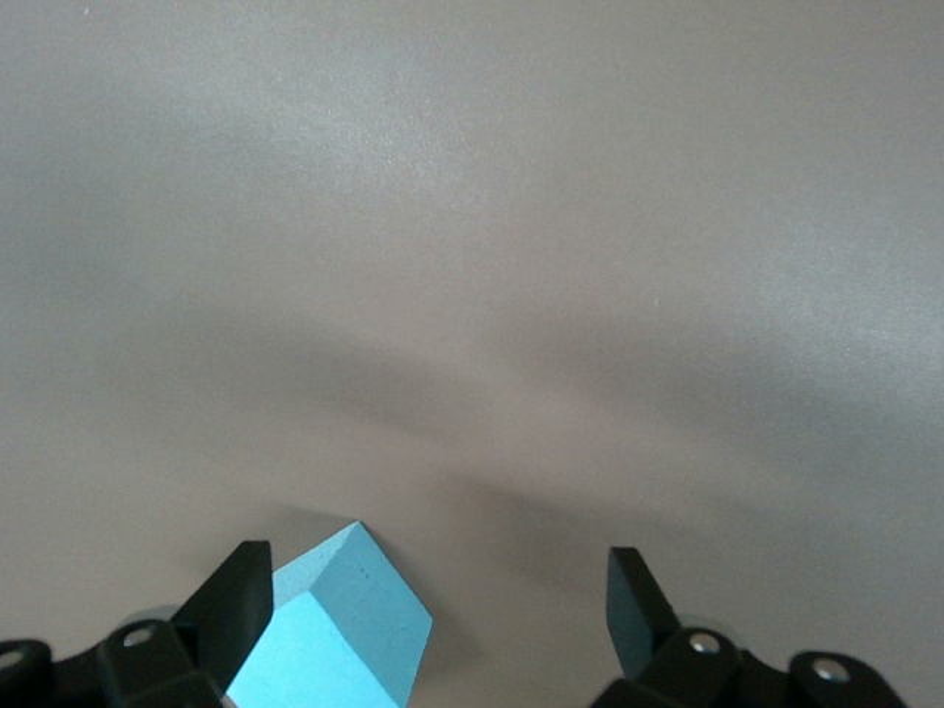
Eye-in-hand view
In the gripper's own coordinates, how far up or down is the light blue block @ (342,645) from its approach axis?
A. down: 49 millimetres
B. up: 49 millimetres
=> A.
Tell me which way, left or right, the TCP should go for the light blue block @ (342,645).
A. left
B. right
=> A.
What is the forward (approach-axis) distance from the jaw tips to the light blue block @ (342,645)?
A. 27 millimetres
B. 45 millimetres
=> B.
